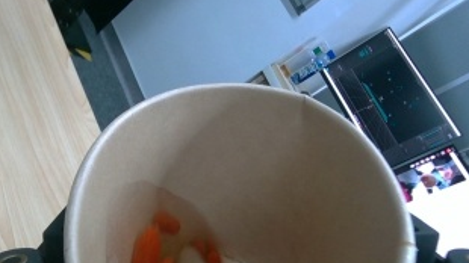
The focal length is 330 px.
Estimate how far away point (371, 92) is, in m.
1.558
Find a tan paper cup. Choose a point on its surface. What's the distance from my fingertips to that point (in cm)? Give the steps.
Where the fingertips would meet: pixel (221, 193), depth: about 11.2 cm
Tan paper cup: pixel (238, 154), depth: about 11.3 cm
Ahead = object depth - fingertip depth = 11.3 - 11.2 = 0.1 cm
Right of the fingertips: about 0.6 cm
Down from the fingertips: about -1.3 cm
Distance = sqrt(ahead^2 + right^2 + down^2) = sqrt(0.1^2 + 0.6^2 + (-1.3)^2) = 1.4 cm
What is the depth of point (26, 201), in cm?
35.5
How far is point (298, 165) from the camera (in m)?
0.103
